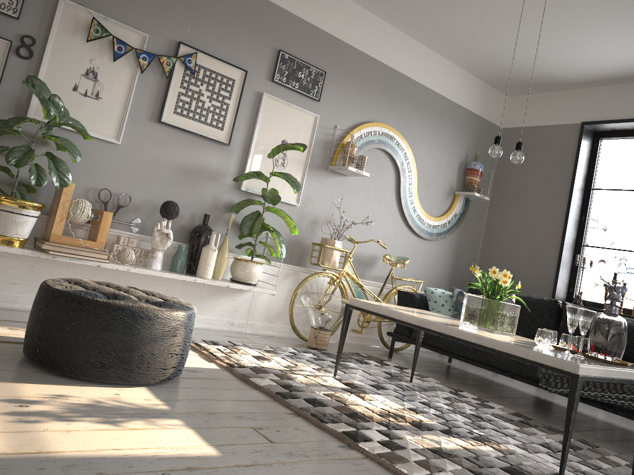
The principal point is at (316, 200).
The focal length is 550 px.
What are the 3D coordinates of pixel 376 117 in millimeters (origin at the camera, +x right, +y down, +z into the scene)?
(561, -774, 5146)

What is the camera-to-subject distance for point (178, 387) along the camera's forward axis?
2464mm

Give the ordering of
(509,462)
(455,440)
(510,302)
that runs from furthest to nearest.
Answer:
(510,302)
(455,440)
(509,462)

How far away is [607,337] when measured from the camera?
104 inches

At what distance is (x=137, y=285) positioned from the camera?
385cm

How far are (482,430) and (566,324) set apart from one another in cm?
167

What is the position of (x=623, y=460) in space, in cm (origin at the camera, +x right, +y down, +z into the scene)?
(159, 135, 284)

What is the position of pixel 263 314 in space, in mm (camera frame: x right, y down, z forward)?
(-439, 939, 4491)

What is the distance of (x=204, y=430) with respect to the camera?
1999mm

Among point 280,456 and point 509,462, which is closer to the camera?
point 280,456

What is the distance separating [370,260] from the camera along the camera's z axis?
519 cm

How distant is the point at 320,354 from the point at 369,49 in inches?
109

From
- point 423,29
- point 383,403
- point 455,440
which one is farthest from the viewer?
point 423,29

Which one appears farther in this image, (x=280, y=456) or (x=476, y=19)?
(x=476, y=19)

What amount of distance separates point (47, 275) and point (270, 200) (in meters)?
1.56

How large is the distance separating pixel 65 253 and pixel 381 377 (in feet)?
7.02

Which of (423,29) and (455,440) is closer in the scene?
(455,440)

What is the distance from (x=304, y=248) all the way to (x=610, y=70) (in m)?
3.32

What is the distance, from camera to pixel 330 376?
3.30 metres

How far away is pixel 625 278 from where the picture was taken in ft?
112

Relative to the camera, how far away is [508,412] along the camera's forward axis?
3.40 metres

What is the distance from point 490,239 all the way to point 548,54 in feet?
6.82

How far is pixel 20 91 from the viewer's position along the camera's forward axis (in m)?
3.35
